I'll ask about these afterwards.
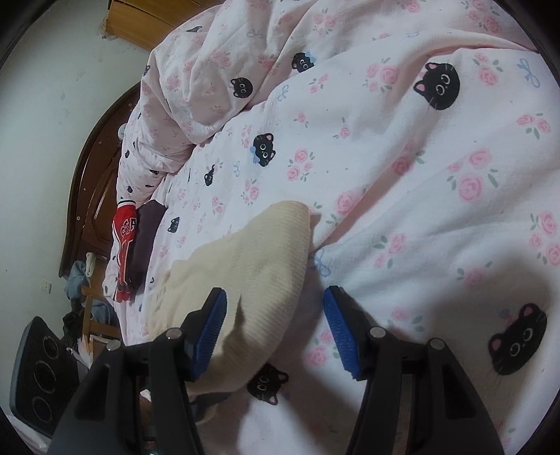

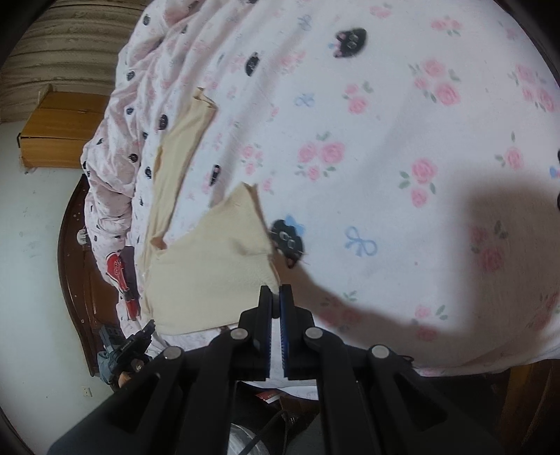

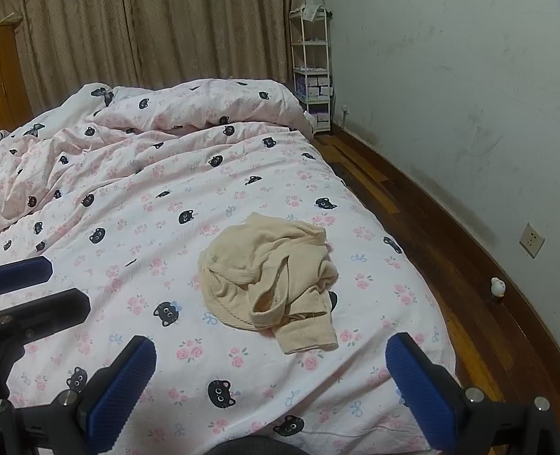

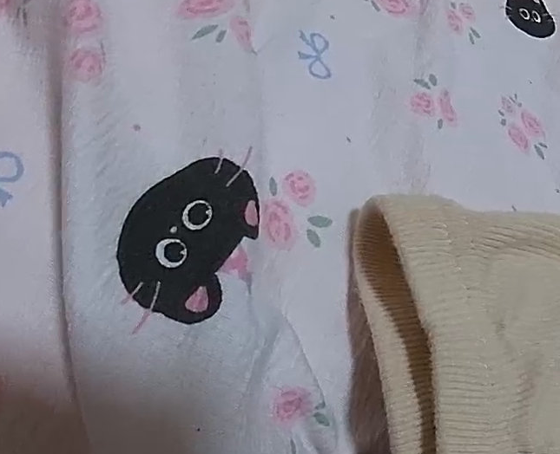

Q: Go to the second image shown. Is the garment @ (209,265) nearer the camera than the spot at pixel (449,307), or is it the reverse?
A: spot at pixel (449,307)
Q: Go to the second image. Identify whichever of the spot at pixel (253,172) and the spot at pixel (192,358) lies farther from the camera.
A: spot at pixel (253,172)
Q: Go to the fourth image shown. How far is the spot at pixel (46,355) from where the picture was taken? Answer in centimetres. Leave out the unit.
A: 8.7
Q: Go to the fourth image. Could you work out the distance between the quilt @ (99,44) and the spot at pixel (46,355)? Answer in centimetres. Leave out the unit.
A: 6.0
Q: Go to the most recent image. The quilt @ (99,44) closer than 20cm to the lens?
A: yes
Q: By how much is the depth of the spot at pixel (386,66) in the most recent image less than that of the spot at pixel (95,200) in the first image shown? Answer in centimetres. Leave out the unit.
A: 89.3
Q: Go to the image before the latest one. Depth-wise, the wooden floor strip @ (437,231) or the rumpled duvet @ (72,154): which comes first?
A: rumpled duvet
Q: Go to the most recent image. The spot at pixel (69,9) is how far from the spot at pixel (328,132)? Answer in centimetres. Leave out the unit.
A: 7.5
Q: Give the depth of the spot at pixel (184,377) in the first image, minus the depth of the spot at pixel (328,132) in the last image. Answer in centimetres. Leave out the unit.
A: -8.1
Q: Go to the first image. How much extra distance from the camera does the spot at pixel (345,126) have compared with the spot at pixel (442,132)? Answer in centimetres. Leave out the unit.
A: 5.3
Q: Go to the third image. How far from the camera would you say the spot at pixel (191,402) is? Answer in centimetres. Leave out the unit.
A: 23.4
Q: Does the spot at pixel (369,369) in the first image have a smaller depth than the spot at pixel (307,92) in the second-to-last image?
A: yes
